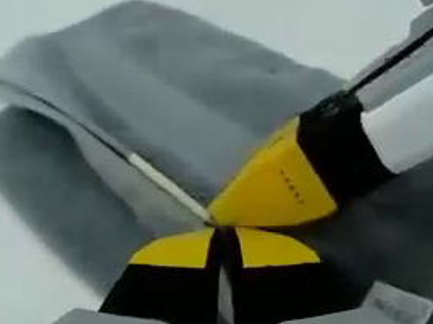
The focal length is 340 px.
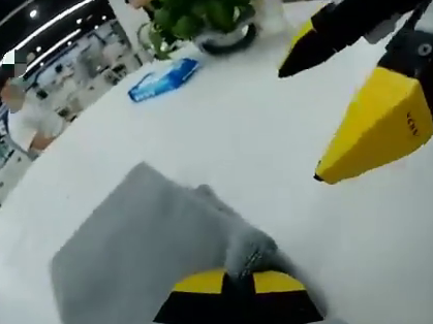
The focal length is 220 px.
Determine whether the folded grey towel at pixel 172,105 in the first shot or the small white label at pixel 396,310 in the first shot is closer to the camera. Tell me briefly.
The small white label, it seems.

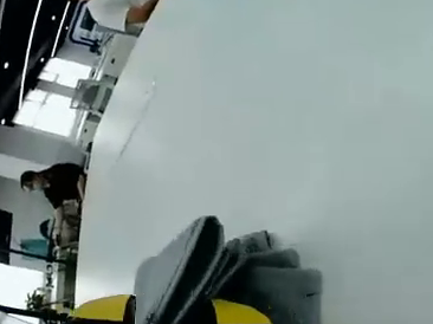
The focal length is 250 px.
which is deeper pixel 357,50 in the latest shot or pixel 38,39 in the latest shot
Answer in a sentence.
Pixel 38,39 in the latest shot, it's more distant.

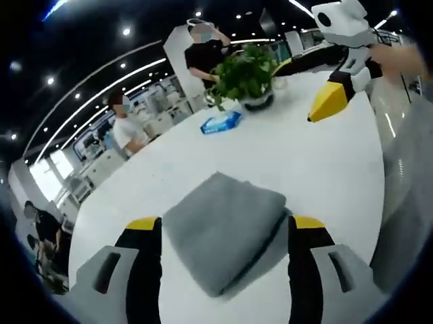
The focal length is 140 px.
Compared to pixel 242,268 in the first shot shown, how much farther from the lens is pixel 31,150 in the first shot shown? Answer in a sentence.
I'd say 3.6in.

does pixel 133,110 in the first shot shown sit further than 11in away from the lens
no

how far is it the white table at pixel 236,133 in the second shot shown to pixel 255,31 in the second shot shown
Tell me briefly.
Best guess: 15.0in.

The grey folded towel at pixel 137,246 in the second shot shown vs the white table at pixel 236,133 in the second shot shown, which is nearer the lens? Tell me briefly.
The grey folded towel.

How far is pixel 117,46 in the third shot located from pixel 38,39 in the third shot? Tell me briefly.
~126.9in

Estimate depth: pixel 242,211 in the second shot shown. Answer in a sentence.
It's about 6.7in away.

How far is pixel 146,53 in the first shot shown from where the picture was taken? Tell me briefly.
Estimated at 8.7in.

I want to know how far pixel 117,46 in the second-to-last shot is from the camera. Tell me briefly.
Roughly 92.0in.

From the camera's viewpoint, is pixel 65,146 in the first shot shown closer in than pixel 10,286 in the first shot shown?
no

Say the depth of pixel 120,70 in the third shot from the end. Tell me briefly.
Close to 122.3in.

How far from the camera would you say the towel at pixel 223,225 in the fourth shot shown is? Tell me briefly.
Roughly 7.7in.

